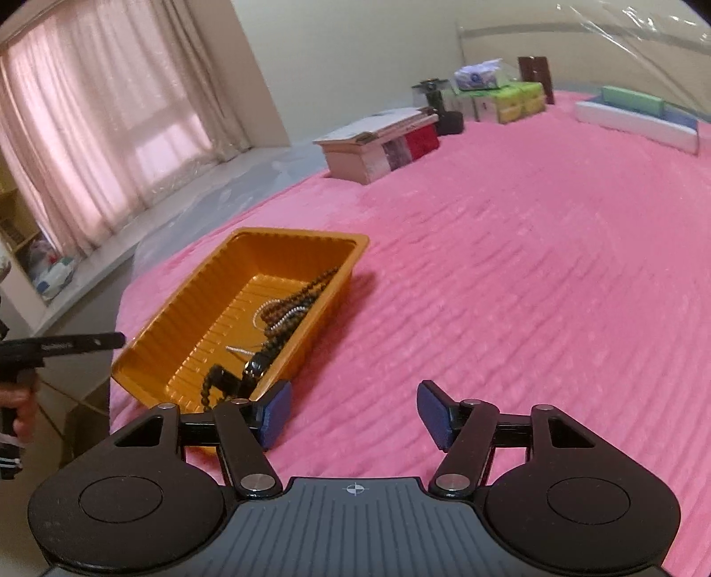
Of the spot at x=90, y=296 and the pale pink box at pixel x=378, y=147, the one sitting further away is the spot at x=90, y=296.
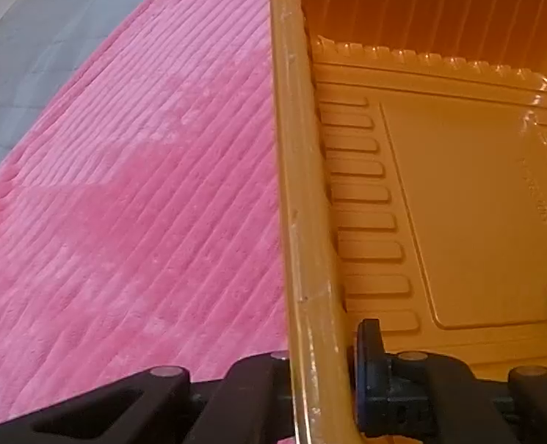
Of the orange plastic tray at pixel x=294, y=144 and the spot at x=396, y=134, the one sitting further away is the spot at x=396, y=134.
